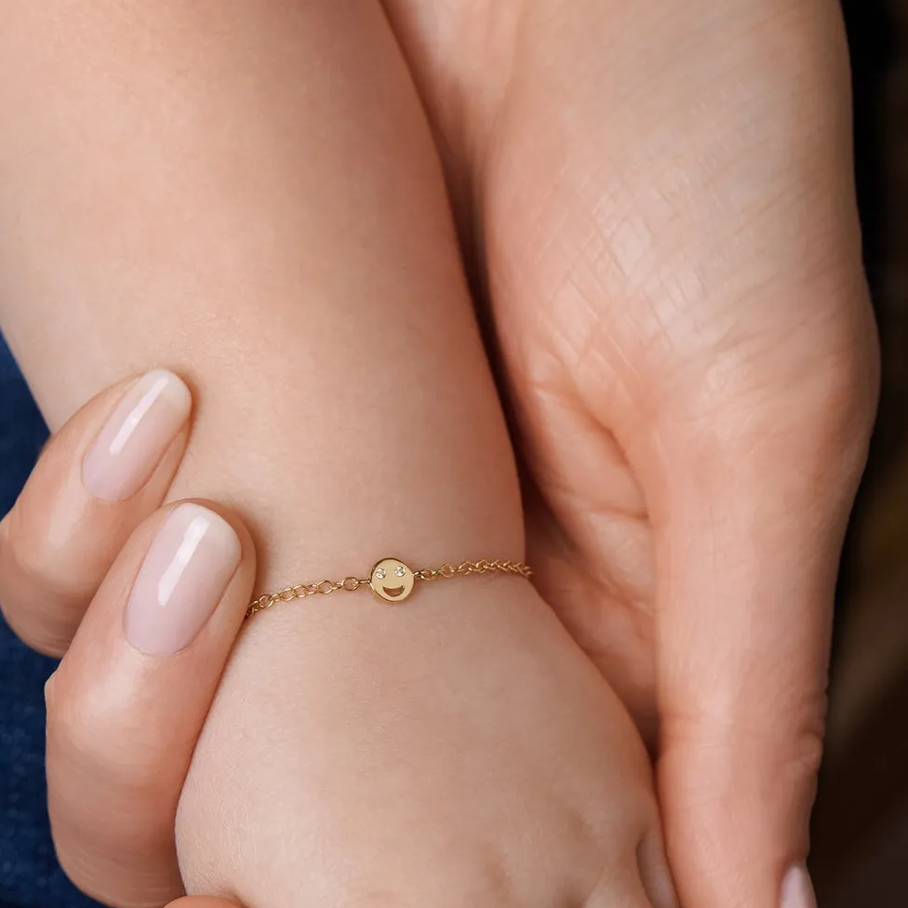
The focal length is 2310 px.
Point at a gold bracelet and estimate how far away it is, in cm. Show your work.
Position in the image: (388, 582)
Endpoints: (247, 606), (528, 566)
Size in the image = sqrt((528 - 247)**2 + (606 - 566)**2) = 284 px
Real size ~ 3.6 cm
Distance from the camera = focal length * real size / size in the image = 2310 * 3.6 / 284 = 29.3 cm
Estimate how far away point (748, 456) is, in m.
0.305
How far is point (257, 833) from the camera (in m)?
0.284
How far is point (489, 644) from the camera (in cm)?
29.4
